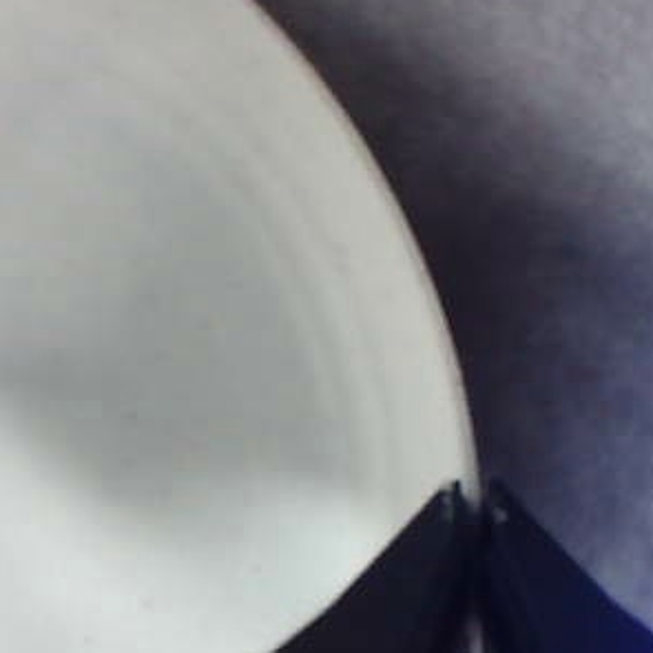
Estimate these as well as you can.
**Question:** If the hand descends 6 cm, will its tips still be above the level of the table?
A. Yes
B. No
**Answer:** B. No

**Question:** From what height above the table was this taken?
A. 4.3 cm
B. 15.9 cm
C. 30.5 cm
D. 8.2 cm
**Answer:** B. 15.9 cm

